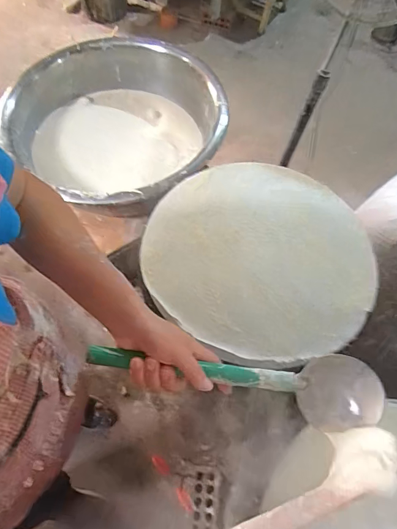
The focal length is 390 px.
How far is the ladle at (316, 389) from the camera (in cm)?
44.5
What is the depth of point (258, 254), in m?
0.647
